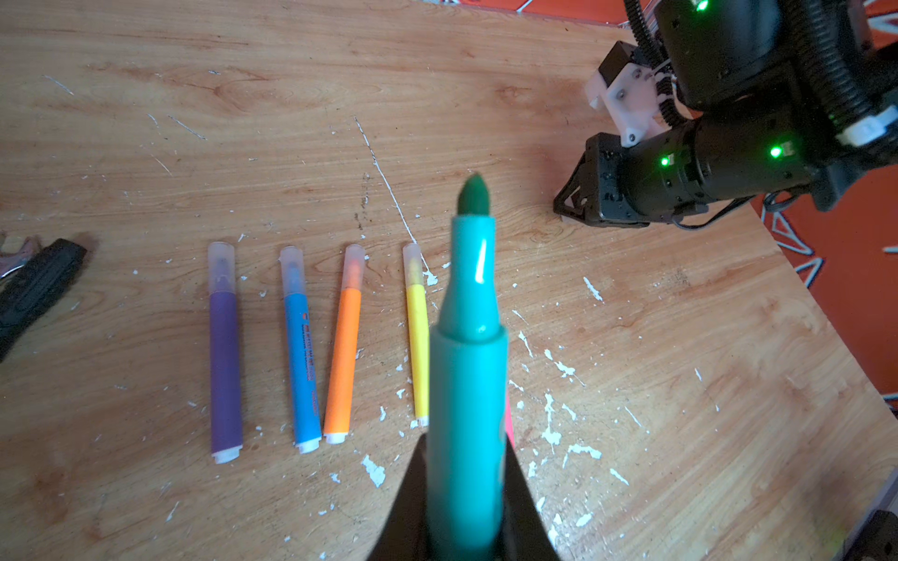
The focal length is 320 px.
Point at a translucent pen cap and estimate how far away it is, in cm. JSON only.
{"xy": [222, 277], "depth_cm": 22.0}
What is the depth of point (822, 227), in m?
0.492
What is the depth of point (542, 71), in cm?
45.4
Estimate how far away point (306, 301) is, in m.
0.231
